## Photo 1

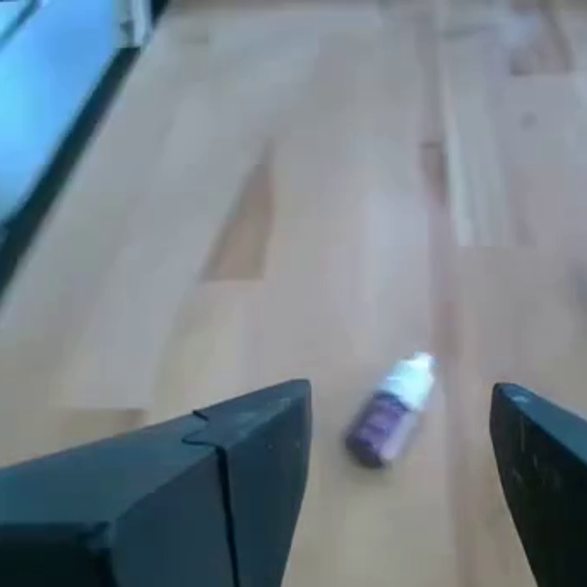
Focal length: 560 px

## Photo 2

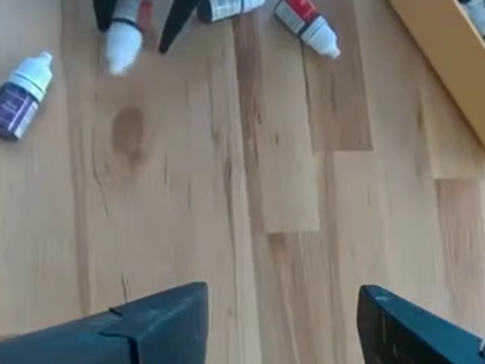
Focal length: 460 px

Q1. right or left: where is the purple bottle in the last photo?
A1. Left

